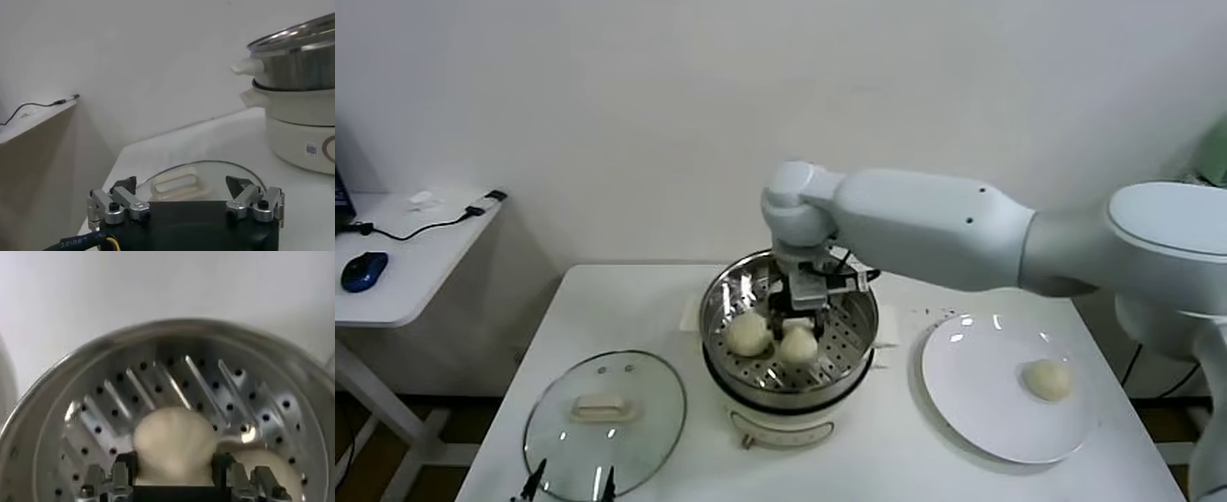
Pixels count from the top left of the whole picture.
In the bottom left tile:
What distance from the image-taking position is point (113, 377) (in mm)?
265

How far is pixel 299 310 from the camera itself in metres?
0.405

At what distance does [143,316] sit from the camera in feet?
1.319

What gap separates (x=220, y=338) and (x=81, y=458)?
0.562ft

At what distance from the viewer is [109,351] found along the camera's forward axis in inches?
9.52

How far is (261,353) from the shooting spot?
0.823ft

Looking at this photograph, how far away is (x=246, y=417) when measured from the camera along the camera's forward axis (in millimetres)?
272

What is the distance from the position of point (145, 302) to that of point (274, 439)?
9.58 inches

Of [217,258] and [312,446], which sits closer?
[312,446]

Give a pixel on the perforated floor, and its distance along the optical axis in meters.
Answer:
(95,430), 0.271 meters

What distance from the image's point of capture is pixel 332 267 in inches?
16.09

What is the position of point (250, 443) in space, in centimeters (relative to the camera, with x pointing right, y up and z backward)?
(7.9, -6.4, -27.4)

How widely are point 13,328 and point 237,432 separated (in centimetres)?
32.7

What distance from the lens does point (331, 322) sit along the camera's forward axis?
40.9cm

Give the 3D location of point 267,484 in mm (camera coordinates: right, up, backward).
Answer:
(55, -60, -159)

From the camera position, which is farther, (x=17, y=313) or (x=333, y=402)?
(x=17, y=313)

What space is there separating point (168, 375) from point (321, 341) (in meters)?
0.259

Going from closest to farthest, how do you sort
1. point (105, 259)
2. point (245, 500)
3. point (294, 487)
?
point (245, 500)
point (294, 487)
point (105, 259)
